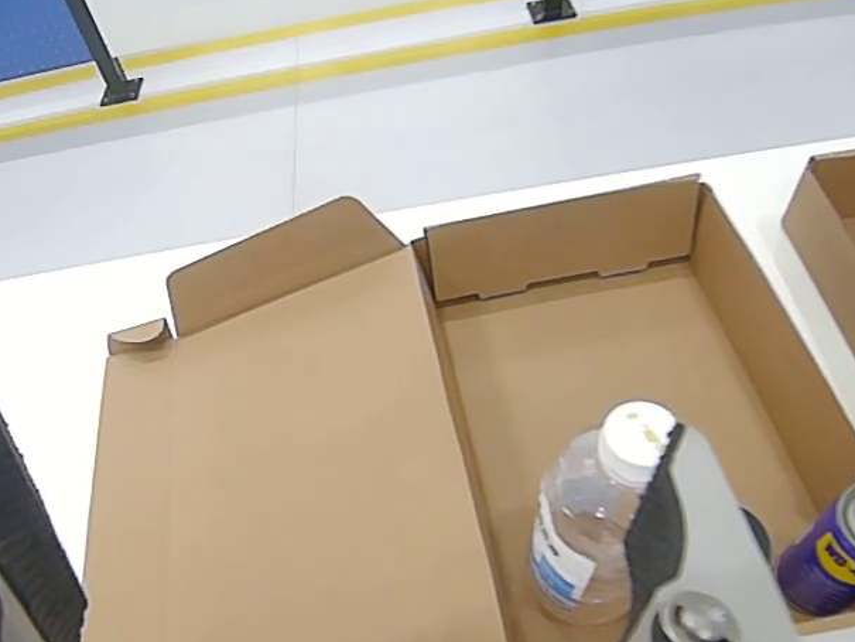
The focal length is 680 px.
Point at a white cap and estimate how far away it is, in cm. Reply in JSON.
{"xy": [635, 437], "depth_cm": 26.6}
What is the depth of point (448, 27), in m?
2.22
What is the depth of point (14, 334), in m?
0.61
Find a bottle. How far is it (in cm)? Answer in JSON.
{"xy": [591, 494], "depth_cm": 29.5}
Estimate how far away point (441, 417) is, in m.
0.42
